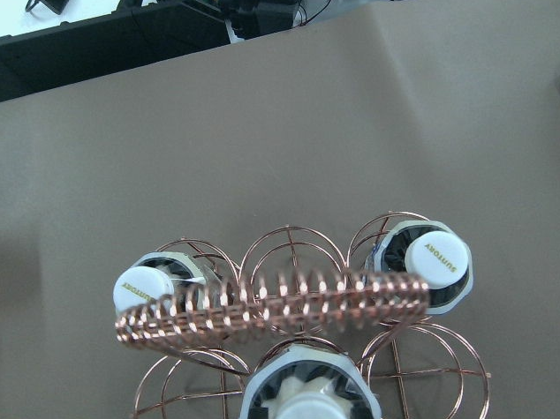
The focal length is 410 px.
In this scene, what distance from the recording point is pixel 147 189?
0.49m

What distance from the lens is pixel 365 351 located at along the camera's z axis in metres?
0.40

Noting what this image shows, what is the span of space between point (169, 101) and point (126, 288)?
13.58 inches

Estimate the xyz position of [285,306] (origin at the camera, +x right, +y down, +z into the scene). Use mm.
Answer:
(2, 41, 172)

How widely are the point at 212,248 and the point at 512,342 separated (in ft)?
1.05

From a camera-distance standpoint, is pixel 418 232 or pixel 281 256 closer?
pixel 418 232

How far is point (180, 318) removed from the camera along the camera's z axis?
0.18 meters

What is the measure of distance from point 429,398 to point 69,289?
1.298 feet

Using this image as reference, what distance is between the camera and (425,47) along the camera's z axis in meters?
0.52

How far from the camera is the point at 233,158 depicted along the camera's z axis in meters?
0.49

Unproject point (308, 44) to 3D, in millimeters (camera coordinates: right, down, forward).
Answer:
(37, -214, 534)

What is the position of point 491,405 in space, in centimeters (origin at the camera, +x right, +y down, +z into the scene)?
(20.1, 18.6, 38.7)

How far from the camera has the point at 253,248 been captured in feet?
1.49

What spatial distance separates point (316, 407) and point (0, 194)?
492mm

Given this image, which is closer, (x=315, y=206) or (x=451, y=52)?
(x=315, y=206)

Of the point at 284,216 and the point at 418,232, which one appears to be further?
the point at 284,216

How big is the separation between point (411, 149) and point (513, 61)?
177 mm

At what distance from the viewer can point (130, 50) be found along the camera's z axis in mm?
573

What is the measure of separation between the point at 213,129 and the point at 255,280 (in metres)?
0.19

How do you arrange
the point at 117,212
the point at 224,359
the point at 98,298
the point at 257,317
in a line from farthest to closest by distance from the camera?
the point at 117,212
the point at 98,298
the point at 224,359
the point at 257,317

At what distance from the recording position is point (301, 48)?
53.3 centimetres

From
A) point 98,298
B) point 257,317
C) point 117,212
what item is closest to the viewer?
point 257,317

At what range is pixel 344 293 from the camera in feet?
0.57
